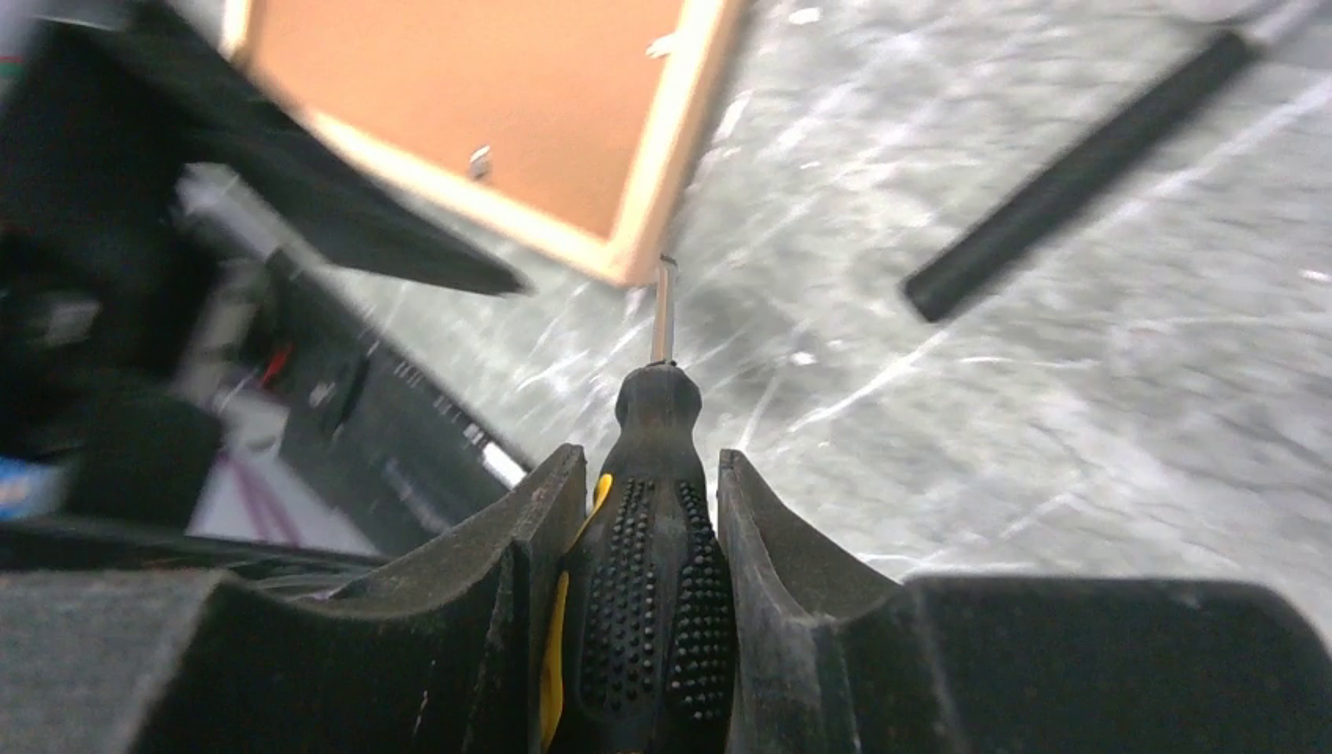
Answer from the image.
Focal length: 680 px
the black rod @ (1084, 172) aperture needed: 1.8cm
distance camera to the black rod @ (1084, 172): 23.0cm
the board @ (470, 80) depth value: 35.5cm
